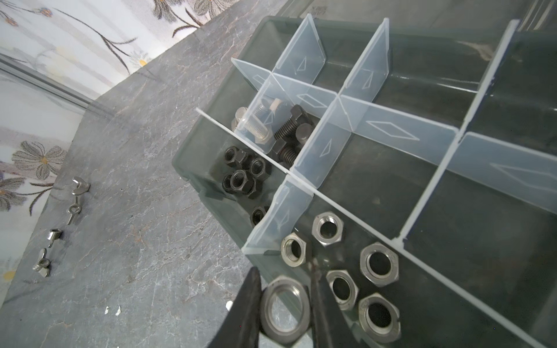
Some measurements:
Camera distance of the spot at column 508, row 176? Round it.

Measured from the camera, the spot at column 508, row 176 is 11 cm away.

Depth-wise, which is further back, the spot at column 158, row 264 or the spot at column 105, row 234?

Of the pair the spot at column 158, row 264 and the spot at column 105, row 234, the one farther out is the spot at column 105, row 234.

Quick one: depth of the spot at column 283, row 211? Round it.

In this image, the depth of the spot at column 283, row 211 is roughly 15 cm.

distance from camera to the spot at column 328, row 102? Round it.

Relative to the camera, the spot at column 328, row 102 sits at a depth of 16 cm.

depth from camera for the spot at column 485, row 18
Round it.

The camera is separated from the spot at column 485, row 18 by 16 cm.

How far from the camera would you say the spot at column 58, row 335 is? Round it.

Relative to the camera, the spot at column 58, row 335 sits at a depth of 31 cm.

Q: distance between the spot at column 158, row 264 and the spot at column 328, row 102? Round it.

The Euclidean distance from the spot at column 158, row 264 to the spot at column 328, row 102 measures 28 cm.

